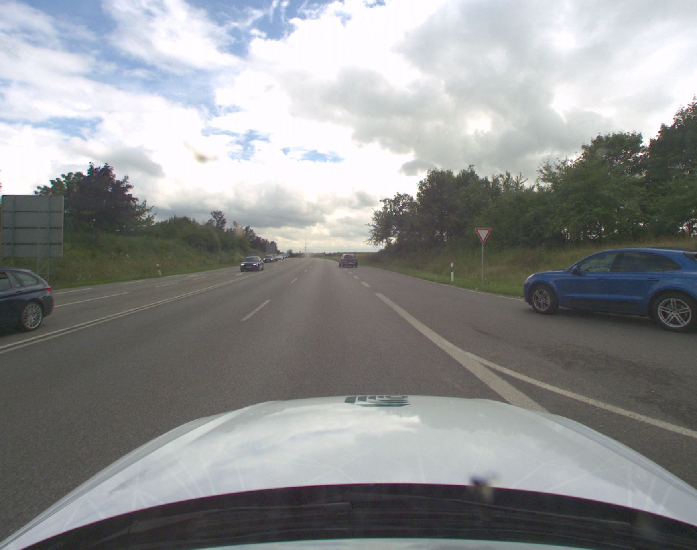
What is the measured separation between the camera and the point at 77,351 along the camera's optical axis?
678cm

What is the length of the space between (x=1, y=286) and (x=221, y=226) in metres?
69.8

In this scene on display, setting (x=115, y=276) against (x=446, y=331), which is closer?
(x=446, y=331)

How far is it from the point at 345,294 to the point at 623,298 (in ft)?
29.1

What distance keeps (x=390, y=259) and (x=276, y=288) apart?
35.9m

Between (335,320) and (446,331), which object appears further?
(335,320)

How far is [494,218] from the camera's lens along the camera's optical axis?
3132 cm

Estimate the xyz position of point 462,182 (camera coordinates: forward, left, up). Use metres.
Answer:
(43.82, -13.49, 10.75)

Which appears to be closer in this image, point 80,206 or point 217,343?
point 217,343

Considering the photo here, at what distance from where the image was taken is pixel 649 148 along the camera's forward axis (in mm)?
32718

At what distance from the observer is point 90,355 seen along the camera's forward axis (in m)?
6.58

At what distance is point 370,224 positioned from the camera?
60.2 metres

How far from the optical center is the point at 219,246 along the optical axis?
2590 inches

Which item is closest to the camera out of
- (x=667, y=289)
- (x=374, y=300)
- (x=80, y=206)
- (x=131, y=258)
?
(x=667, y=289)

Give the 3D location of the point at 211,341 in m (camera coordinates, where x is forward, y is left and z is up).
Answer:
(7.20, 2.41, -1.15)

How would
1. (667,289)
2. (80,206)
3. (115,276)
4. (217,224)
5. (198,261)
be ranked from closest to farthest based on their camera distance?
(667,289)
(115,276)
(80,206)
(198,261)
(217,224)

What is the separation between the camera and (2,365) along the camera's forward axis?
20.3 ft

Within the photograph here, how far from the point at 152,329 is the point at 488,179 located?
43.4 meters

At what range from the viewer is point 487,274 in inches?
897

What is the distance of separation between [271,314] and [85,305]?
7635 mm

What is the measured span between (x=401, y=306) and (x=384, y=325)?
285 cm

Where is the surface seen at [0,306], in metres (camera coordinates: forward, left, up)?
(8.30, 6.96, -0.59)

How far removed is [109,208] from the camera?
35938 mm
